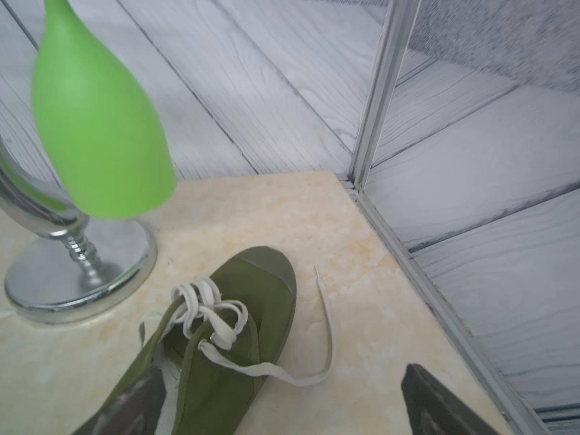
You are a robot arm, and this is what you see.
### Is the distance from the camera to point (398, 53) greater than the distance to point (448, 47)?
yes

### Can you see whether point (269, 134) or point (213, 235) is farther from the camera?
point (269, 134)

### I need the depth offset of point (534, 215) relative to point (108, 129), please.
0.115 meters

### distance from camera to point (116, 35)?
0.361 meters

